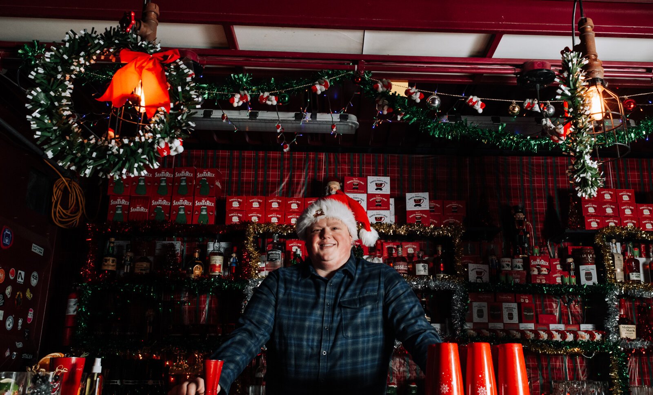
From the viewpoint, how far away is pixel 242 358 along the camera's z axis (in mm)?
1946

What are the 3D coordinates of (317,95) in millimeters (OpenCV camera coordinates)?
(-77, -898, 4633)

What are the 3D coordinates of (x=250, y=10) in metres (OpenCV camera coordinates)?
(-0.48, -1.17, 3.29)

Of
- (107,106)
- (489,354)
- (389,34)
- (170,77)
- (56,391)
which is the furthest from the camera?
(107,106)

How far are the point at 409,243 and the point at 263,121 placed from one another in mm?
1862

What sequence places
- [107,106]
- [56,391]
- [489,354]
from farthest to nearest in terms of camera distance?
[107,106] → [56,391] → [489,354]

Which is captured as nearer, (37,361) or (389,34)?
(389,34)

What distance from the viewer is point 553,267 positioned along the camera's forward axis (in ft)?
16.8

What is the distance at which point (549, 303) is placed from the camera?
520 cm

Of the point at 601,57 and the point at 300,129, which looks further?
the point at 300,129

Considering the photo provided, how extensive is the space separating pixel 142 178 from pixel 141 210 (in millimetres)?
312

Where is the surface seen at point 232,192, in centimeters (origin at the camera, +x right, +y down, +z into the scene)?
(-100, -6, 555)

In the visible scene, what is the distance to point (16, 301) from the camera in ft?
14.4

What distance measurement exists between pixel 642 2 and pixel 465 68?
3.72 feet

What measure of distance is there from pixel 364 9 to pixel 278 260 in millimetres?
2503

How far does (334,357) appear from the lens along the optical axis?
6.97 ft

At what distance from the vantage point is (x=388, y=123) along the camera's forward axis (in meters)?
5.14

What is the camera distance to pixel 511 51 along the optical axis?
3639 millimetres

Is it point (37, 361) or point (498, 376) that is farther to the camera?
point (37, 361)

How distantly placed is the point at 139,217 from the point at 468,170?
11.1 ft

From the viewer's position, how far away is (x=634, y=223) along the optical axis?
504cm

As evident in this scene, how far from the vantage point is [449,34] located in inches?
135

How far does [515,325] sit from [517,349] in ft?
13.3
